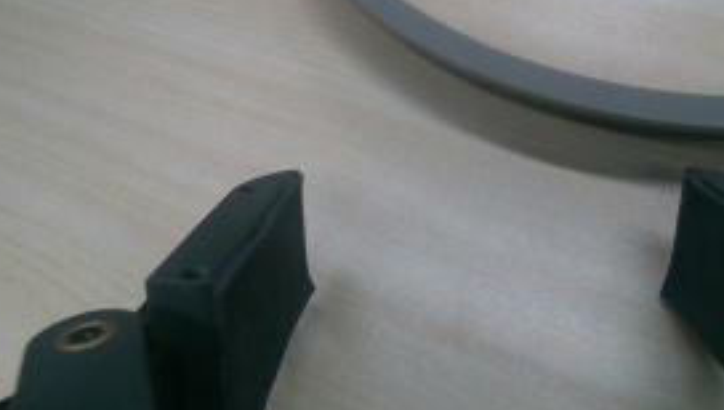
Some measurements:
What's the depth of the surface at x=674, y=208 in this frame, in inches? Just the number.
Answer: 4.3
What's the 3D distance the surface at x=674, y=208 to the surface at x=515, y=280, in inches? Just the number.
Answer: 1.4
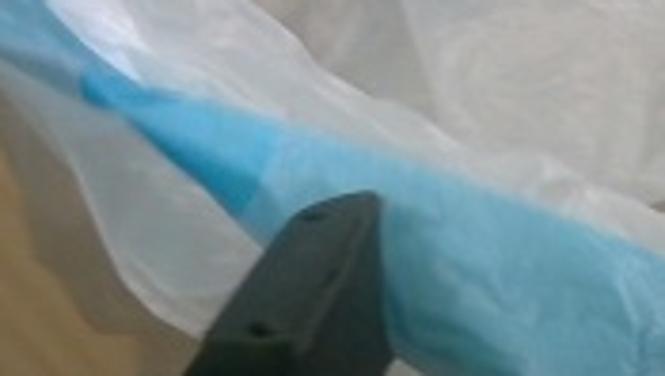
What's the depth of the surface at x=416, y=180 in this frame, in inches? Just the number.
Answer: 3.9
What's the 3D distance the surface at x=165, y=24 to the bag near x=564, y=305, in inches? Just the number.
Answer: 3.0
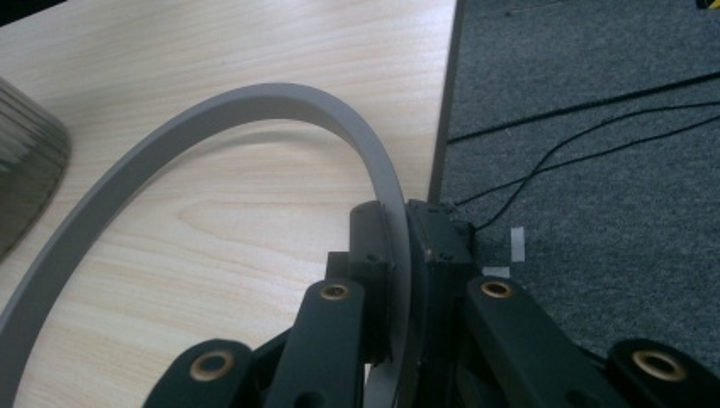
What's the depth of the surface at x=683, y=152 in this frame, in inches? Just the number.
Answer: 29.4
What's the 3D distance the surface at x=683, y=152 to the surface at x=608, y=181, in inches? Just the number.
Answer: 5.9
